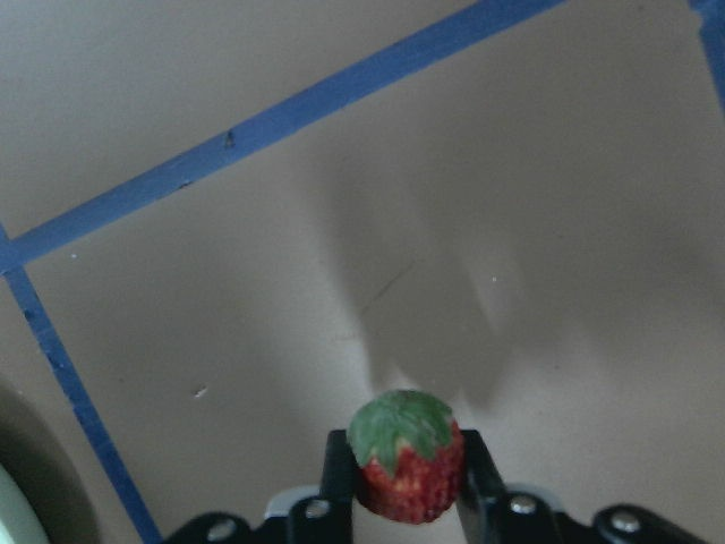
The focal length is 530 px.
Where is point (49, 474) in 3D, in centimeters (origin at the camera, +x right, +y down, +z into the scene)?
(-12.6, 8.0, 20.9)

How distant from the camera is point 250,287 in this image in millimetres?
177

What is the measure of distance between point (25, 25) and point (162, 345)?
117 millimetres

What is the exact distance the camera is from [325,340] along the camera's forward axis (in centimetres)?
17.5

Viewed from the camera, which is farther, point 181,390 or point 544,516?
point 181,390

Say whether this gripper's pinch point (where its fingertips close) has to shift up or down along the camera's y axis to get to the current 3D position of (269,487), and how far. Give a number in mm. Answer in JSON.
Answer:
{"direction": "down", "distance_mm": 20}

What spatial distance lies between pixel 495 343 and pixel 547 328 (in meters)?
0.016

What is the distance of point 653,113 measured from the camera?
0.470 feet

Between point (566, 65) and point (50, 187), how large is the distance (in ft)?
0.570

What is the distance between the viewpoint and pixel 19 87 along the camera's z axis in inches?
7.10

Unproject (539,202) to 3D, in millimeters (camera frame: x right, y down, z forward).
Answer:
(51, -21, 153)

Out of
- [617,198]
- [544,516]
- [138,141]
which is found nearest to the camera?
[544,516]

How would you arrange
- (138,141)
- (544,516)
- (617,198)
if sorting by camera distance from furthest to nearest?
(138,141), (617,198), (544,516)

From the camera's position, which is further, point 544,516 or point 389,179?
point 389,179

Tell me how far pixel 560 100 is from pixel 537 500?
0.105 meters

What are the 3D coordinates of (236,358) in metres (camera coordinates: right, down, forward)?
(-0.045, 0.030, 0.183)

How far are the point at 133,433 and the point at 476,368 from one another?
130mm

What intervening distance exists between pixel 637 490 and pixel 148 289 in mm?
174

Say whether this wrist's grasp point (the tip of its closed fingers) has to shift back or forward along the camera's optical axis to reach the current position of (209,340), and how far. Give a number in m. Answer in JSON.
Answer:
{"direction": "forward", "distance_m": 0.024}

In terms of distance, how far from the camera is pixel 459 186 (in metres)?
0.157

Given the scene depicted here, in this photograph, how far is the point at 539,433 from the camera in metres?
0.166

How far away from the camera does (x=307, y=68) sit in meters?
0.159

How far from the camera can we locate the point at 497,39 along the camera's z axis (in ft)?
0.483

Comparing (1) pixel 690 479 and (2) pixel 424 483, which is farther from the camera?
(1) pixel 690 479

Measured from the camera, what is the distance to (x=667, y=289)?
0.495ft

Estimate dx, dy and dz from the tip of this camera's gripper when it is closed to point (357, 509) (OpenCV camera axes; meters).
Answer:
(-0.015, 0.025, 0.024)

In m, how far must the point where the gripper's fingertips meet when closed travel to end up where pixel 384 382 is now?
0.026
